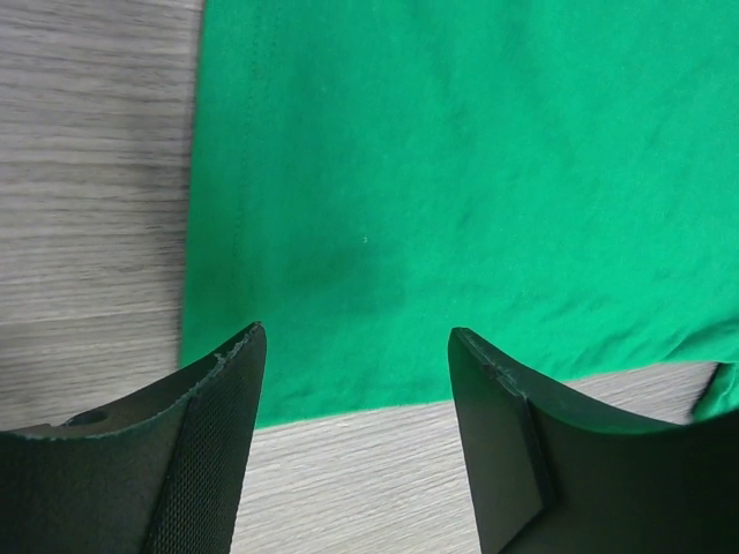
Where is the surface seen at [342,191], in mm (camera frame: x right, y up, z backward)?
(-10, 31, -158)

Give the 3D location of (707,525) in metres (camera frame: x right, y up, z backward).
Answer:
(0.033, -0.024, -0.044)

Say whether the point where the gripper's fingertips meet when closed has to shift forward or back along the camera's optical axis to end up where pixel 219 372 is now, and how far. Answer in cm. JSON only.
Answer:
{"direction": "back", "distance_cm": 4.9}

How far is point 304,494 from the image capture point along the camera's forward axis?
195 mm

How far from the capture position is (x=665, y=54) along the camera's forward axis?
0.667 ft

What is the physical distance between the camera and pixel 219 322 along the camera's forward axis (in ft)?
0.505

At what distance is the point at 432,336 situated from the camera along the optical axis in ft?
0.646

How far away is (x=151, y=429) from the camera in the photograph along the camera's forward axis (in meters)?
0.068

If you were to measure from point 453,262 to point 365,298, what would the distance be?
0.135 ft

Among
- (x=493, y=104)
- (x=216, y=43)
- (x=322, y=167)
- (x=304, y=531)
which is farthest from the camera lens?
(x=304, y=531)

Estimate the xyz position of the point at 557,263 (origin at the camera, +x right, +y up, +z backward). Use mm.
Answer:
(89, 8, -216)

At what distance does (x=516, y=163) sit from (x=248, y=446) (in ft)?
0.481

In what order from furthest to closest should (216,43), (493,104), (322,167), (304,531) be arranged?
(304,531), (493,104), (322,167), (216,43)

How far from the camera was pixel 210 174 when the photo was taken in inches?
5.42

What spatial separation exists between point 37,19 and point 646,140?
0.239 meters

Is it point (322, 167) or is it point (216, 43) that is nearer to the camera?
point (216, 43)

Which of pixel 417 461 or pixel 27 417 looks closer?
pixel 27 417

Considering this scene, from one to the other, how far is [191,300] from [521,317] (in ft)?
0.488

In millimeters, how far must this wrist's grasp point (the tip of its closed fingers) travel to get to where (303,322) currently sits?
28

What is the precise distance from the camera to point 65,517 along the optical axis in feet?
0.173

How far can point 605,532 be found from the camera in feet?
0.199

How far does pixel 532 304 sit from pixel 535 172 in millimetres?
63

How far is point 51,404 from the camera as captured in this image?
0.139 metres

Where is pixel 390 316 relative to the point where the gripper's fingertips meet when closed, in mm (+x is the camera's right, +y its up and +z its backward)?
(12, 3, -35)

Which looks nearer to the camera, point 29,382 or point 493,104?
point 29,382

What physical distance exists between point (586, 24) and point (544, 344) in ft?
0.475

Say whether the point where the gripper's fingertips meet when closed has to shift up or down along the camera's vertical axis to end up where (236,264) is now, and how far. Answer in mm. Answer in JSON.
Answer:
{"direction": "up", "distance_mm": 23}
